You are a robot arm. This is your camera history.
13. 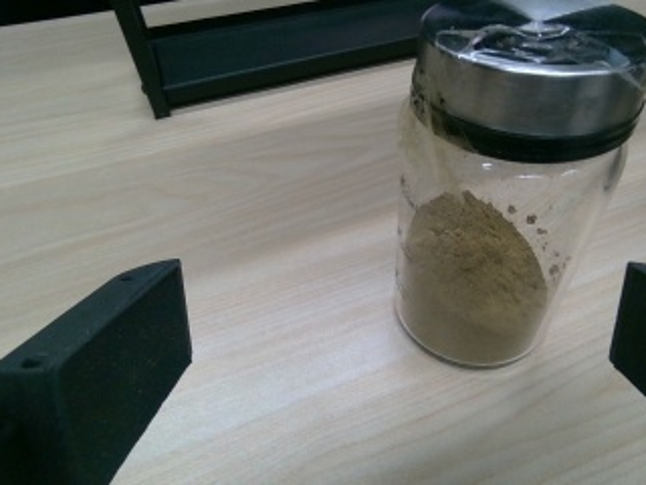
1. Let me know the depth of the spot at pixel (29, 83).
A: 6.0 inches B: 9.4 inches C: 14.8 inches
C
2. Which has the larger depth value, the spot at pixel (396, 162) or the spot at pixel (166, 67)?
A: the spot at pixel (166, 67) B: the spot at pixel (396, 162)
A
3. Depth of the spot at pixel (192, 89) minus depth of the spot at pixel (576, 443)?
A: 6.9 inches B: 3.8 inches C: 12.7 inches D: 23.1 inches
A
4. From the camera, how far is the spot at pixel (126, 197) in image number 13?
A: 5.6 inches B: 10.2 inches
B
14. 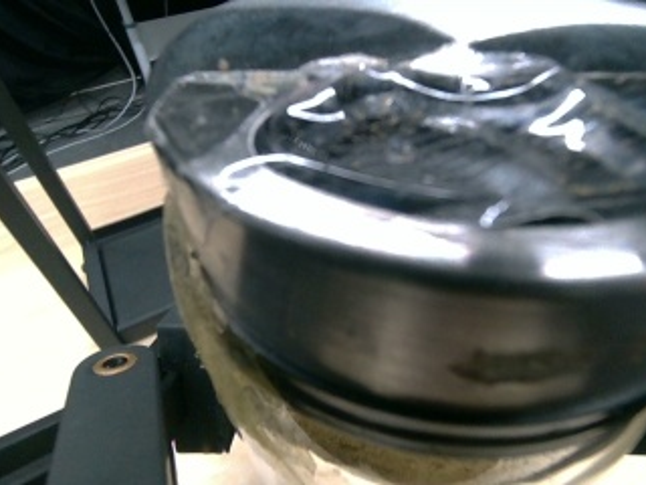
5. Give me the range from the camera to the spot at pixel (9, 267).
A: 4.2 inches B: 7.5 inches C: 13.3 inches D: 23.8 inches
C
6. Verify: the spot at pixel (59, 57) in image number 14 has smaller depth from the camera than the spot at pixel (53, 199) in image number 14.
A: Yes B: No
B
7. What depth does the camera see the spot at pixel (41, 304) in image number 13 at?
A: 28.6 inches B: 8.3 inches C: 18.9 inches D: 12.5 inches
B
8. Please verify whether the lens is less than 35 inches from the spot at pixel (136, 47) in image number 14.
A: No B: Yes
A
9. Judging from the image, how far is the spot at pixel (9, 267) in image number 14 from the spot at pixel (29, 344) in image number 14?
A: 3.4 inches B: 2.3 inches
A
